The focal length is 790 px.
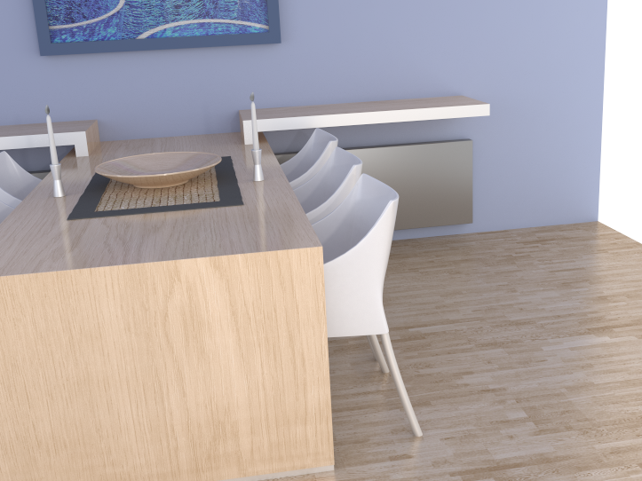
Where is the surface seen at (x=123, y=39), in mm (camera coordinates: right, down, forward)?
(-1032, -1054, 4140)

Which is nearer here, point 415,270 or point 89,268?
point 89,268

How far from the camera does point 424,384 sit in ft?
9.60

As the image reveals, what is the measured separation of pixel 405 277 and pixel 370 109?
900 millimetres

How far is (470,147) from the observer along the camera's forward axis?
4.57 metres

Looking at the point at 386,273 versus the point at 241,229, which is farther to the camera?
the point at 386,273

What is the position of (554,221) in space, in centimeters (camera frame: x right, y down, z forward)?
(145, -12, 486)

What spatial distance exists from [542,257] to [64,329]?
9.31ft

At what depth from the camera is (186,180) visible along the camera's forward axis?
3.15 metres

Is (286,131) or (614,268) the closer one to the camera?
(614,268)

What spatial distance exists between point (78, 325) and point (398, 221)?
271 centimetres

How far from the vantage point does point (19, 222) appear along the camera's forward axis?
8.76ft

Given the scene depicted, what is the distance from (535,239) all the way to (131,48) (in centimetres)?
251

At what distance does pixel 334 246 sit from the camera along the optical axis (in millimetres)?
2857

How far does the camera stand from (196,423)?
231 centimetres

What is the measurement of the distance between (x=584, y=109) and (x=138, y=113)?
2.61 meters

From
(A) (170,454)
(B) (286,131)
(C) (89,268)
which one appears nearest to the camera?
(C) (89,268)

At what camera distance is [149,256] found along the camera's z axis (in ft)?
7.27

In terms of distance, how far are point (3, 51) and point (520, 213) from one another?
3.07 meters

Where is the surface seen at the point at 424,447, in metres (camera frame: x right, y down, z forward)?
(0.33, 0.66, 2.51)

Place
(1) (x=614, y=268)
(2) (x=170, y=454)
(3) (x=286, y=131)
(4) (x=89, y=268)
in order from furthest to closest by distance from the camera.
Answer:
(3) (x=286, y=131)
(1) (x=614, y=268)
(2) (x=170, y=454)
(4) (x=89, y=268)

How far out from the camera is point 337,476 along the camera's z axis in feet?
7.85

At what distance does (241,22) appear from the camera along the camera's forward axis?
165 inches
